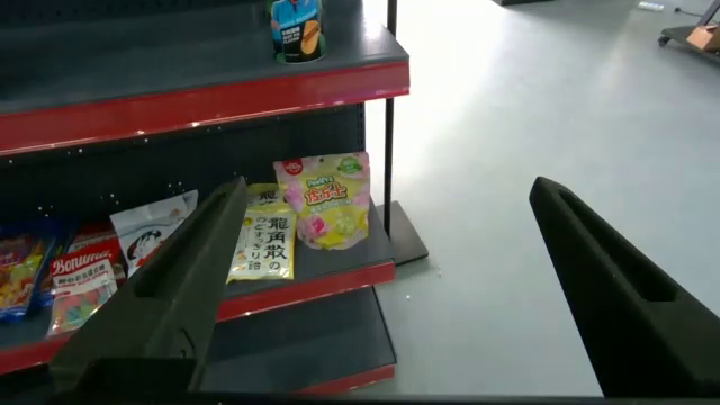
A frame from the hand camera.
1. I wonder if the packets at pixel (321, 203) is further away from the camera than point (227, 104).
yes
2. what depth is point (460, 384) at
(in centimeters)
112.7cm
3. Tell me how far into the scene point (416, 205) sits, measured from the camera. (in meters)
1.637m
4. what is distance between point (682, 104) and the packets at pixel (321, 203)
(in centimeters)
262.9cm
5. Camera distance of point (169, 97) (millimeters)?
394mm
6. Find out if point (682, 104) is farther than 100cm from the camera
yes
